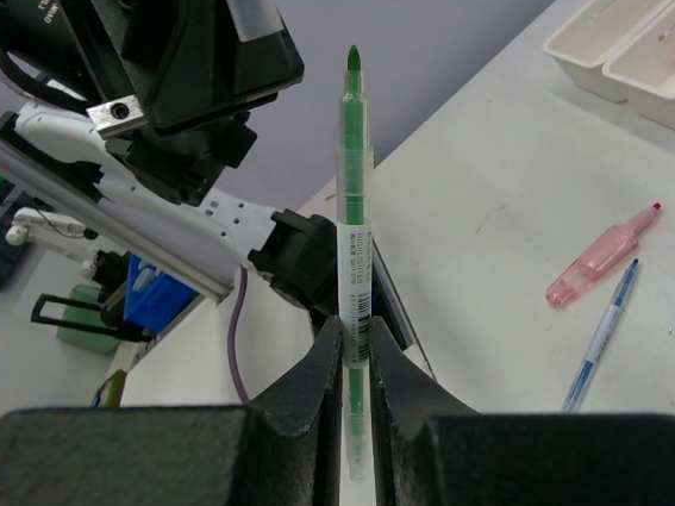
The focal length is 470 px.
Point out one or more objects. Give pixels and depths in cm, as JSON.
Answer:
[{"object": "pink marker", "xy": [602, 257], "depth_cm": 36.5}, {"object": "trays", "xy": [591, 70], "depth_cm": 43.0}, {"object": "blue pen", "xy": [602, 332], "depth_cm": 33.6}, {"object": "green highlighter", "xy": [352, 195], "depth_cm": 13.4}]

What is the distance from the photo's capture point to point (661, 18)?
15.38 inches

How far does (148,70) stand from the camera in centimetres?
14.9

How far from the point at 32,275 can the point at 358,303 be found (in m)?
3.18

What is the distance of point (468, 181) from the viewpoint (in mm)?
554

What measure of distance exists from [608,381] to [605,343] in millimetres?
29

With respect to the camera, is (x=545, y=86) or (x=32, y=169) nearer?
(x=545, y=86)

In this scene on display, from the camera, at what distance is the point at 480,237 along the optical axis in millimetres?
491

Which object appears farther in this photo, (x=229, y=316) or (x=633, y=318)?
(x=229, y=316)

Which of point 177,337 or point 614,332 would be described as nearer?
point 614,332

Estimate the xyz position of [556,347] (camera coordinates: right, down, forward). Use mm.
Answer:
(176, 76, 365)

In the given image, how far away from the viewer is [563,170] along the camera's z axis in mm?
459

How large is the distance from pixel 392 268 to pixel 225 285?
0.38m

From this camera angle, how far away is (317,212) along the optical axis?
0.76 m

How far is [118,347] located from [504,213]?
2.84m

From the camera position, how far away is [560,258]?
15.99 inches

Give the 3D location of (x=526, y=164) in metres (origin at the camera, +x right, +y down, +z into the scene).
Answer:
(0.206, -0.096, 0.500)

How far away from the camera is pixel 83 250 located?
1.43 metres
